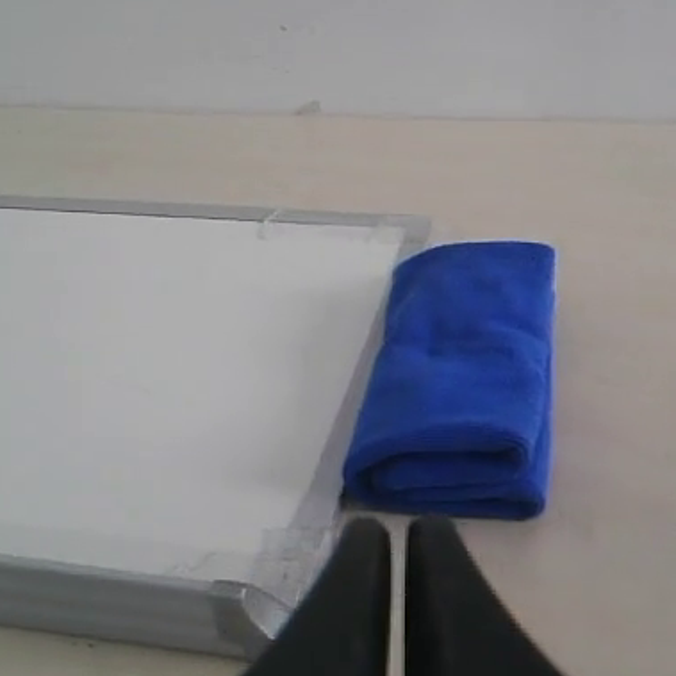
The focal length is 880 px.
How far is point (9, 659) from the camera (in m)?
0.315
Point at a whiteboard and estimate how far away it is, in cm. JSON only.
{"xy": [86, 393], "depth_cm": 42.8}
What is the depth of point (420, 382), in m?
0.373
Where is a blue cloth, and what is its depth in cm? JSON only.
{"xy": [452, 428], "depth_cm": 33.8}
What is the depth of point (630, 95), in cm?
64.9
